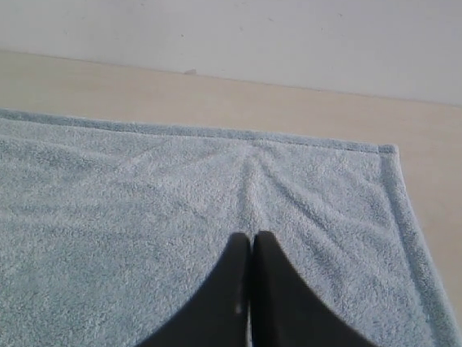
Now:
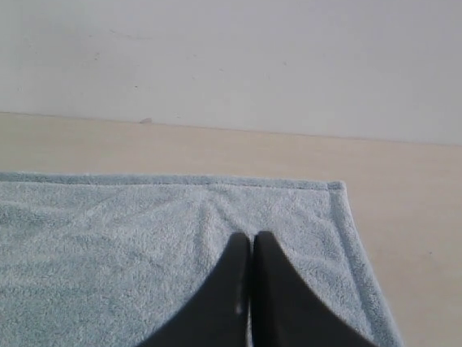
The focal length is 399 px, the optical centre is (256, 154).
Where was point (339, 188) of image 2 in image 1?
[391, 152]
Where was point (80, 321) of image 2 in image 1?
[126, 265]
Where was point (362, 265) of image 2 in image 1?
[413, 233]
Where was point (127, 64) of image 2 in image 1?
[174, 11]
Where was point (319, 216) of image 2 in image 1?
[368, 180]
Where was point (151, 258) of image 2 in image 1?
[195, 209]
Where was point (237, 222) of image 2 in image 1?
[281, 180]
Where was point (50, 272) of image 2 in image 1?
[98, 216]
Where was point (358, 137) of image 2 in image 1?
[413, 99]
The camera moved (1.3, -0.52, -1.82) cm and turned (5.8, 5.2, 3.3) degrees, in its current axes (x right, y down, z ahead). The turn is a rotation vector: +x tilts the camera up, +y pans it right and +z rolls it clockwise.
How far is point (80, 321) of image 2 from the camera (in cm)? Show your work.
Same point in image 1: (126, 265)
Lens distortion: small
With the camera's turn undone = (126, 265) rotated by (-5.8, -5.2, -3.3) degrees = (87, 324)
Parallax in x = 87 - 80 = 7 px, too small to triangulate
Depth by eye ≈ 33.0 cm
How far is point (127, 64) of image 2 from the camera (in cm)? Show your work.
Same point in image 1: (174, 11)
Lens distortion: small
With the camera's turn undone = (174, 11) rotated by (-5.8, -5.2, -3.3) degrees = (132, 58)
Parallax in y = 58 - 64 = -6 px, too small to triangulate
Depth by eye ≈ 65.1 cm
